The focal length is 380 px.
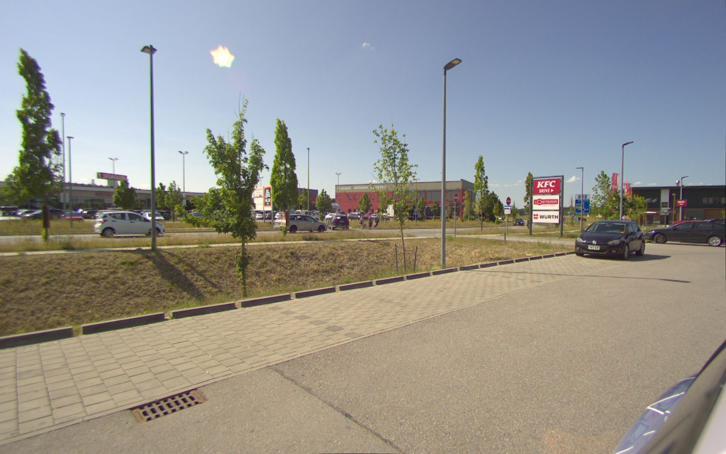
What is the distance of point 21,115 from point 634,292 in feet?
66.3

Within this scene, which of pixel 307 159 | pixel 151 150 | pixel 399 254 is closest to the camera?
pixel 151 150

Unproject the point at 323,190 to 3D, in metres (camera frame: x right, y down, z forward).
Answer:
(-5.10, -4.61, 55.42)

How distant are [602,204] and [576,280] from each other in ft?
98.3

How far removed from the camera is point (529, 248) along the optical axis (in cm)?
1844

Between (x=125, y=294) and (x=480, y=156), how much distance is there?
31.2 m

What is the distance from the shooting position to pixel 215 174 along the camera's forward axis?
11.1 meters

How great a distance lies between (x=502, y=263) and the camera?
41.2 feet

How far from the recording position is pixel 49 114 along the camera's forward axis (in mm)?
14854

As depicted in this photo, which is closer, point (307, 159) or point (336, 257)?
point (336, 257)

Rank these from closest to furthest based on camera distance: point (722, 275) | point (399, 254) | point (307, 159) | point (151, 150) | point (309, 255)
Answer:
point (722, 275) → point (151, 150) → point (309, 255) → point (399, 254) → point (307, 159)

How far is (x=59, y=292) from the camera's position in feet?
33.7

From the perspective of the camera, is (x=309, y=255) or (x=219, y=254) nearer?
(x=219, y=254)

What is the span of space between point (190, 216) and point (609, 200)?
3538 centimetres

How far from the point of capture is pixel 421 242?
2076cm

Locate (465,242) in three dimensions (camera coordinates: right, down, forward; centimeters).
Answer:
(588, 105, 2059)

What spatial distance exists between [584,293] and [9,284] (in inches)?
550

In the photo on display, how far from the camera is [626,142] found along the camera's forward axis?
22982 mm

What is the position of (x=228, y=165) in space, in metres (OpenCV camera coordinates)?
(-3.70, -1.56, 10.67)

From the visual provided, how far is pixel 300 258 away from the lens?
16.2 meters

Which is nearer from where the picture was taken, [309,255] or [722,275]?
[722,275]

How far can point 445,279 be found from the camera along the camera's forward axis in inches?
374

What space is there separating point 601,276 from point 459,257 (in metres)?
8.15
